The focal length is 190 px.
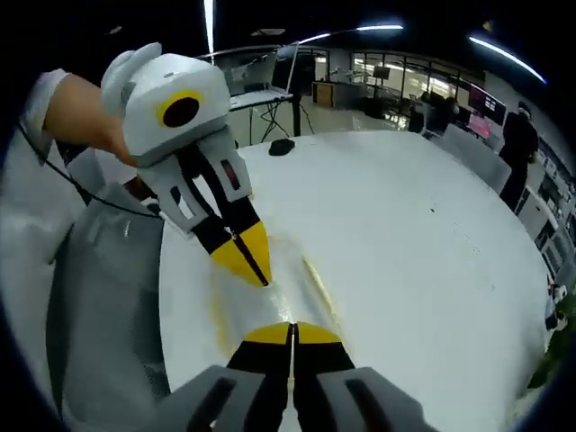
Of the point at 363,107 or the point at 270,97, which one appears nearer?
the point at 270,97

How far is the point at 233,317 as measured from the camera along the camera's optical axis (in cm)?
23.0

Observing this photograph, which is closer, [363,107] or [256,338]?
[256,338]

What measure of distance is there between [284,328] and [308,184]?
1.204 ft

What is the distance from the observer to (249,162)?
51.7cm

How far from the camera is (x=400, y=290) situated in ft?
0.797

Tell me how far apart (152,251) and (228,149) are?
30.7cm

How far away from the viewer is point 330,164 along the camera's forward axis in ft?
1.619

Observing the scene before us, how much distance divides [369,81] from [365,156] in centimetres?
526.8

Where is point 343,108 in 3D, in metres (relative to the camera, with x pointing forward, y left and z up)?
(4.214, -1.469, 3.254)

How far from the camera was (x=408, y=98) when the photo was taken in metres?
3.319

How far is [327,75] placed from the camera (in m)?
3.977

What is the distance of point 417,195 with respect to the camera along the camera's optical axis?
0.396m

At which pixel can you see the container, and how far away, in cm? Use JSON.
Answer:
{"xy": [270, 297], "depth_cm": 25.0}

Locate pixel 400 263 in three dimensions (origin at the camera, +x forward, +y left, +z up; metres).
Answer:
(0.275, -0.188, -0.058)

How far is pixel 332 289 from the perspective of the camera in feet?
0.836

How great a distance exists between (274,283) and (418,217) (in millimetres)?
333

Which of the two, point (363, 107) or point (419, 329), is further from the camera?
point (363, 107)
